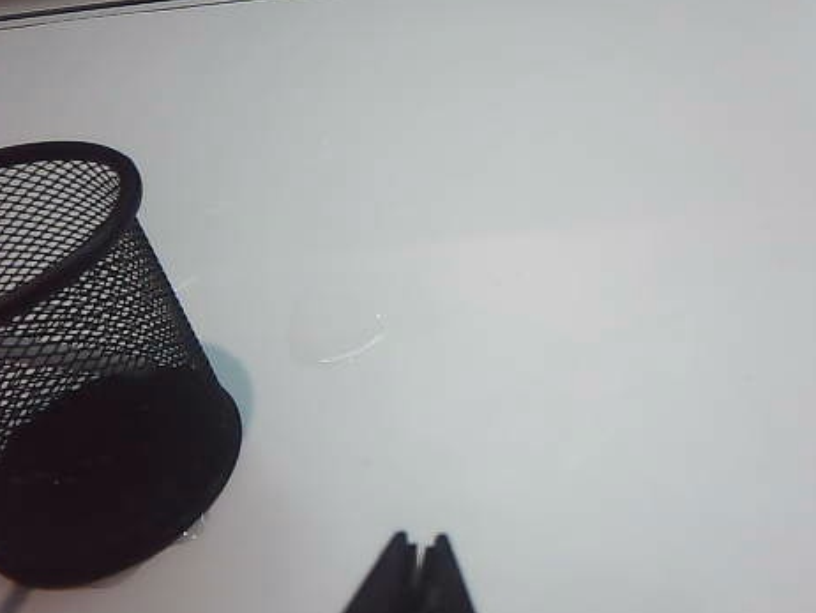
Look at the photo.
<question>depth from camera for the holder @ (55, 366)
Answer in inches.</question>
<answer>8.2</answer>
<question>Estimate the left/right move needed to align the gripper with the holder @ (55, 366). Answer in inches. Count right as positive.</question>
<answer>-4.2</answer>
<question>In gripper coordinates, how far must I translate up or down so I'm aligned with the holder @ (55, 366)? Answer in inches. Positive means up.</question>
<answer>-2.0</answer>
